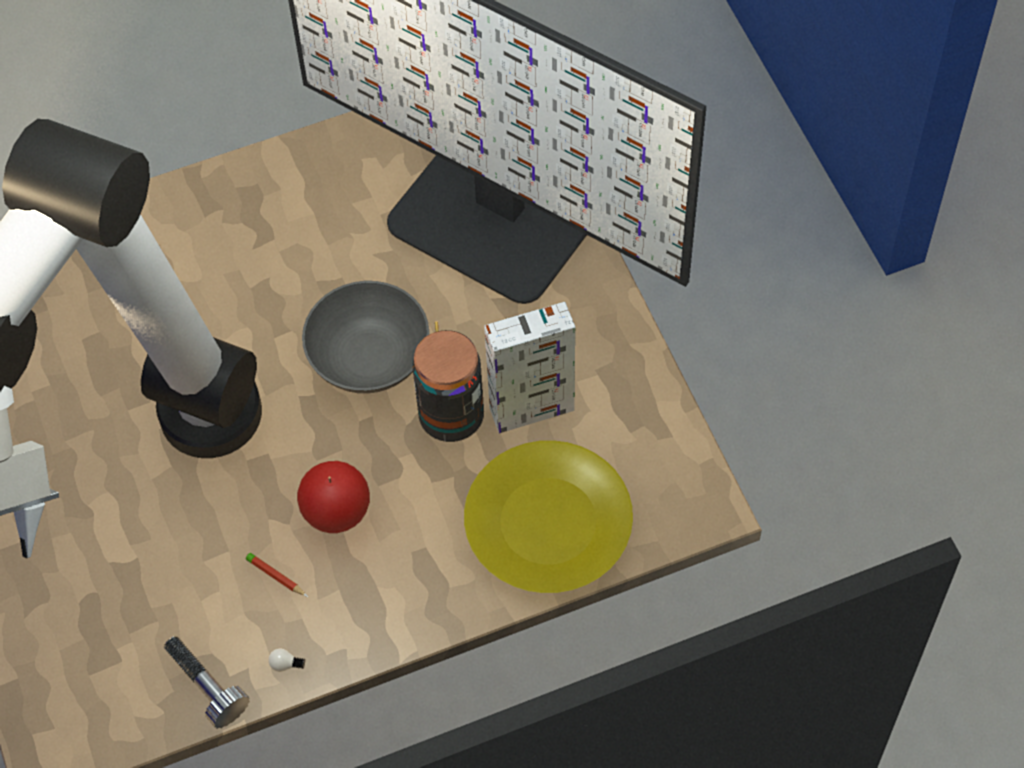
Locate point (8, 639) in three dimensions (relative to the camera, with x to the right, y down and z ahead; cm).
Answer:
(-55.4, 28.1, 229.8)

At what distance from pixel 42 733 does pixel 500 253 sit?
2.542 feet

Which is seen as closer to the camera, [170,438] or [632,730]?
[632,730]

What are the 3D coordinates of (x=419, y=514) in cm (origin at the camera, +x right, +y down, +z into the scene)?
(-10.5, 14.8, 236.2)

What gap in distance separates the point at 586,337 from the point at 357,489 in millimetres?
351

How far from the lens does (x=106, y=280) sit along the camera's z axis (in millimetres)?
2016

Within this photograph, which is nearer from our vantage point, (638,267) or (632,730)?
(632,730)

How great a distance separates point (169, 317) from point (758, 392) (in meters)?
1.51

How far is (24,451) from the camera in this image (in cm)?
200.8

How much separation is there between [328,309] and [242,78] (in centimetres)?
141.4

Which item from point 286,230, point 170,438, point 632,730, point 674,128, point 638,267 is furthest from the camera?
point 638,267

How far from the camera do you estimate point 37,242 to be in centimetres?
188.1

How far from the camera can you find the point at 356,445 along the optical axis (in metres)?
2.41

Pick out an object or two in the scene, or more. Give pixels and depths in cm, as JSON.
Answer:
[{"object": "jar", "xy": [448, 386], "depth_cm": 229.3}, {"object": "pencil", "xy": [274, 574], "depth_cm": 231.9}]

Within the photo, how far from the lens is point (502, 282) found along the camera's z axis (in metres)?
2.50

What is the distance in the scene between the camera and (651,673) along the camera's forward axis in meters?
1.74

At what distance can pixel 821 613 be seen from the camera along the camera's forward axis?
1.77 m

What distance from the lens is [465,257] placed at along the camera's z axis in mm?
2518
